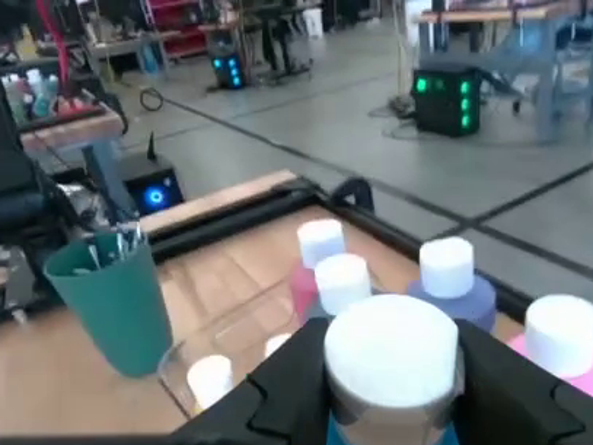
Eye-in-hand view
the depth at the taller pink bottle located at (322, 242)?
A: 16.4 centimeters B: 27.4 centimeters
B

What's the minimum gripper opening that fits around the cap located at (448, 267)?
2.6 centimeters

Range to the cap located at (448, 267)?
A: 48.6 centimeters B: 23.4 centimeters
B

